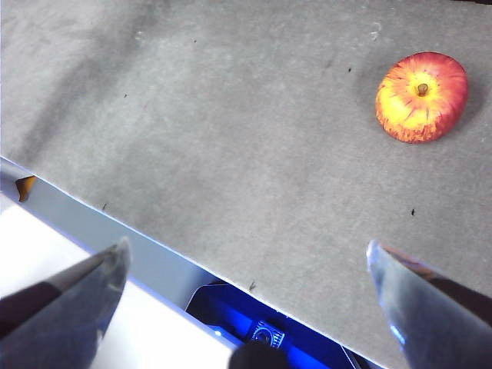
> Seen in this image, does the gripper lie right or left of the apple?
left
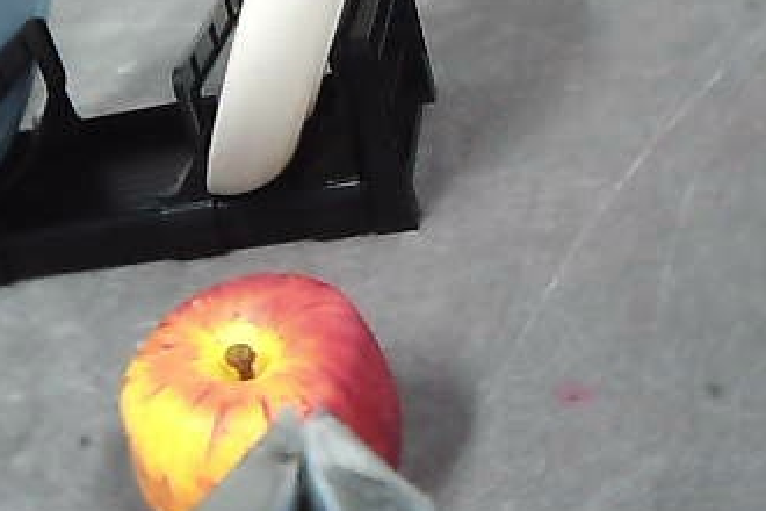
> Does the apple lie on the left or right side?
left
